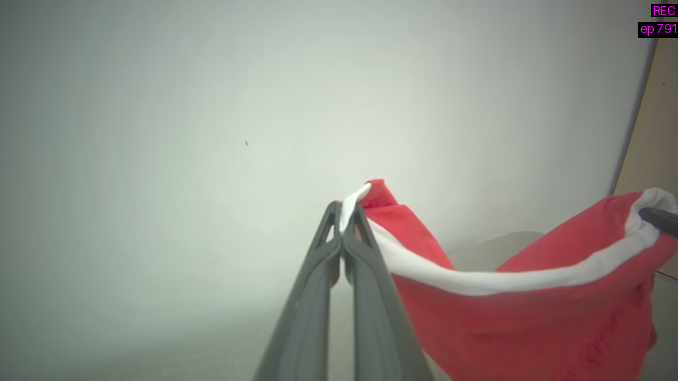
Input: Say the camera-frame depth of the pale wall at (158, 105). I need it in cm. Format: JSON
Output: {"estimate_cm": 38.3}
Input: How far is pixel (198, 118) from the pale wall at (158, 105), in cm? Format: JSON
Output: {"estimate_cm": 5.7}
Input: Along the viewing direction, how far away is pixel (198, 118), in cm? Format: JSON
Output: {"estimate_cm": 40.9}
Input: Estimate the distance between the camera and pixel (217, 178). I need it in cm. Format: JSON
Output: {"estimate_cm": 44.0}
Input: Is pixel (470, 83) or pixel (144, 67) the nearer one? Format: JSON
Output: {"estimate": "pixel (144, 67)"}
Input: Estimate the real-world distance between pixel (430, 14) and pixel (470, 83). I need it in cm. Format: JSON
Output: {"estimate_cm": 18.6}
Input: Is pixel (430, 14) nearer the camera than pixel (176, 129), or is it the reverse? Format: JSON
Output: {"estimate": "pixel (176, 129)"}
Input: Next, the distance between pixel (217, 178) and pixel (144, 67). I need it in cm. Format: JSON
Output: {"estimate_cm": 19.0}
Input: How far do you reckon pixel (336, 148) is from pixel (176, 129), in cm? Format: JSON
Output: {"estimate_cm": 27.6}
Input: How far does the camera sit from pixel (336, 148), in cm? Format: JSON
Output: {"estimate_cm": 51.6}
